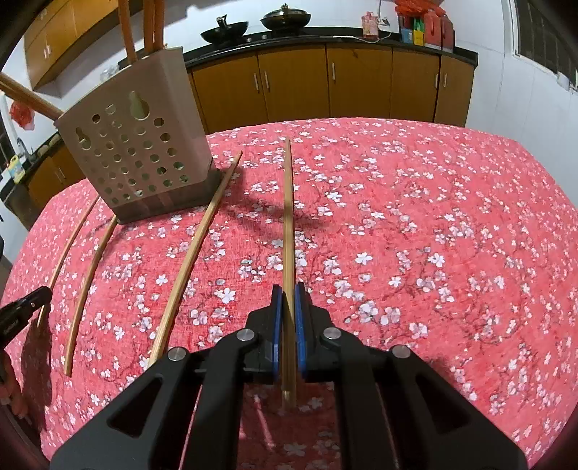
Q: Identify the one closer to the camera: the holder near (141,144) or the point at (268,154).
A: holder near (141,144)
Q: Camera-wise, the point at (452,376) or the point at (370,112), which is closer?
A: point at (452,376)
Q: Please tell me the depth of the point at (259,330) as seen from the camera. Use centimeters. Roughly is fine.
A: 8
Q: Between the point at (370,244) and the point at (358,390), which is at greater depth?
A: point at (370,244)
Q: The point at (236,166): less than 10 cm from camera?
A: nope
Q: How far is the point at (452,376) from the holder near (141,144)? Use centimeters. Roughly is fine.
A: 26
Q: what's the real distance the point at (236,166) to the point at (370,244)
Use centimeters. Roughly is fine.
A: 16
